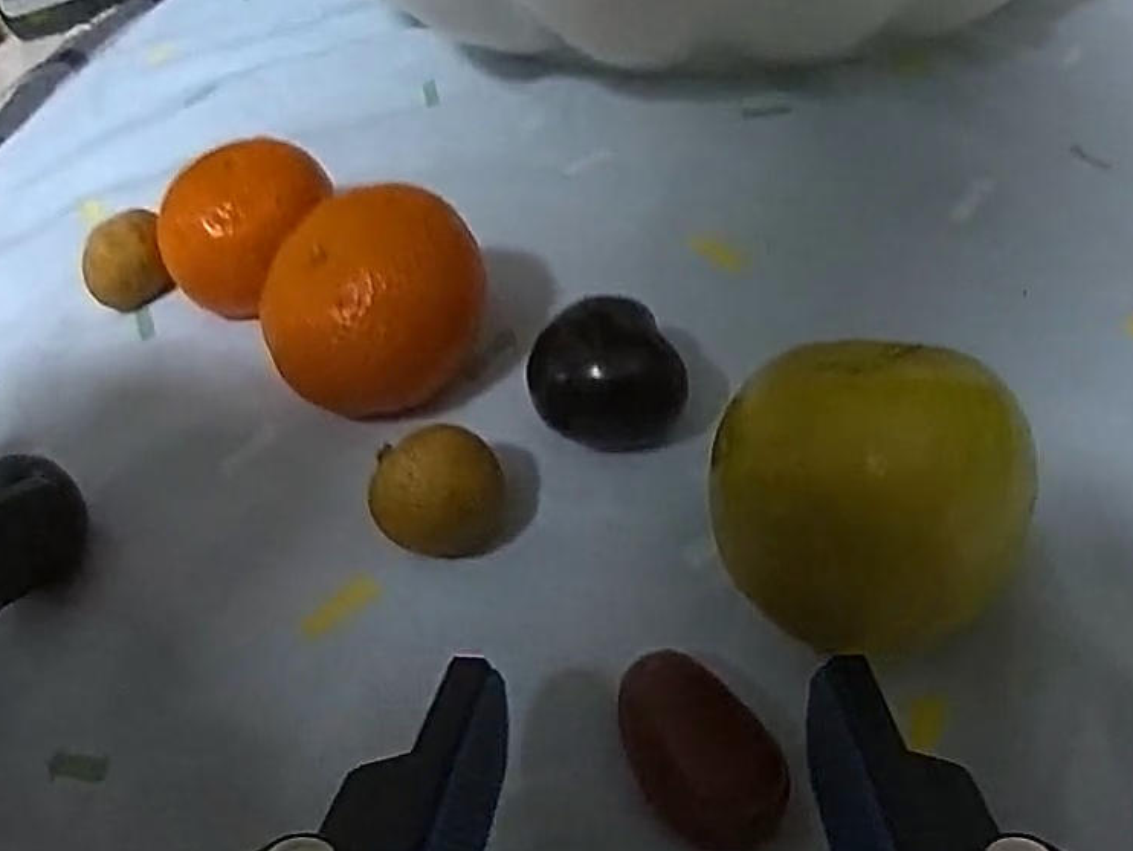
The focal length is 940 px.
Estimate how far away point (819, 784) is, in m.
0.105
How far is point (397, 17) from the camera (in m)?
0.313
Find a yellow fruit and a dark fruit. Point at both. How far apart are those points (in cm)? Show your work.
Yellow fruit: at (868, 468), depth ≈ 11.7 cm
Dark fruit: at (605, 378), depth ≈ 16.1 cm
Gap in the image plane ≈ 3.8 cm
Depth gap = 16.1 - 11.7 = 4.4 cm
Straight-line distance = √(gap in the image plane² + depth gap²) = √(3.8² + 4.4²) = 5.8 cm
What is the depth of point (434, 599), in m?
0.153
